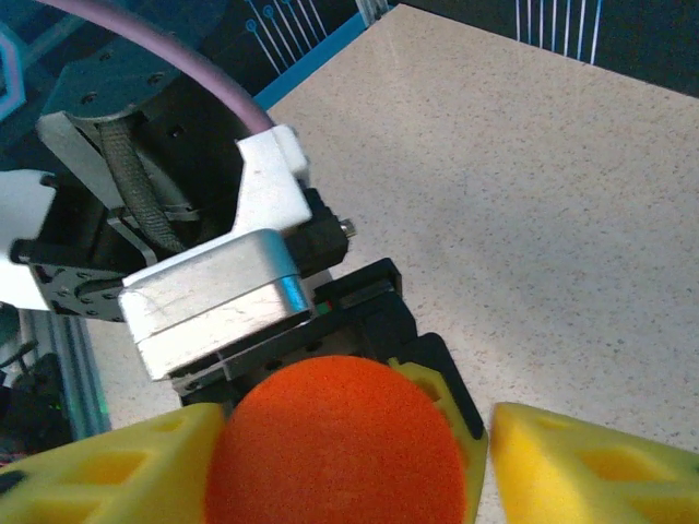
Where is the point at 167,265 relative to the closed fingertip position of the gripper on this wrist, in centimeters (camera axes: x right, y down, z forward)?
(-4.6, -3.5, 1.0)

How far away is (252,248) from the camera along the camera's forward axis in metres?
0.101

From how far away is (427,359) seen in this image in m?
0.151

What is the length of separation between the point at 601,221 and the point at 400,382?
1.287ft

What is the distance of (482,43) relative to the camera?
59.3 centimetres

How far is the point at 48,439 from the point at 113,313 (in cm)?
38.9

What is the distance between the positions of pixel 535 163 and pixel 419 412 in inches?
17.45

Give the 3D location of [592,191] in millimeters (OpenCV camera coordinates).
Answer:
(238, -74, 418)

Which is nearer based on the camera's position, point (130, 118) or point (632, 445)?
point (632, 445)

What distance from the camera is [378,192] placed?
52.3cm

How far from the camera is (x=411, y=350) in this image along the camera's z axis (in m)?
0.152

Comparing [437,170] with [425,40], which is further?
[425,40]

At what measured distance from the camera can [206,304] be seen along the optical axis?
9.7cm

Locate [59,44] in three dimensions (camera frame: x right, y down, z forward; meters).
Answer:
(-0.394, -0.300, 0.571)

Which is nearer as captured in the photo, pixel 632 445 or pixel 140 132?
pixel 632 445

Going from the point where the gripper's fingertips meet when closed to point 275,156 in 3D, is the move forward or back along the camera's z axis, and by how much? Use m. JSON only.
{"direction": "forward", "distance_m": 0.024}

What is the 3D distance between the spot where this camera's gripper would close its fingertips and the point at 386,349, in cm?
6.2

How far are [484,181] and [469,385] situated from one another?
8.93 inches

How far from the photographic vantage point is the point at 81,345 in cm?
57.9

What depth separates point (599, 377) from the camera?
1.101 feet

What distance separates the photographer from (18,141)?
1.989ft

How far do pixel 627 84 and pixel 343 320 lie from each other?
1.600 ft

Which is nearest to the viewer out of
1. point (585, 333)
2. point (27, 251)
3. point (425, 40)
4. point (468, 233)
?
point (27, 251)

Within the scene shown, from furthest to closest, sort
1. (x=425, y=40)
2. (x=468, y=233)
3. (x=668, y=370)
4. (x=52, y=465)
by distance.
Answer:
(x=425, y=40) → (x=468, y=233) → (x=668, y=370) → (x=52, y=465)

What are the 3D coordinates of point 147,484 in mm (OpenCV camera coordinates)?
(-29, 31, 60)

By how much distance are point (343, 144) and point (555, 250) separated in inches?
12.54

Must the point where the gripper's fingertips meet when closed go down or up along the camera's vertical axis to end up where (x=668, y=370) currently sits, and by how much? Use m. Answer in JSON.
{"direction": "down", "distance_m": 0.044}
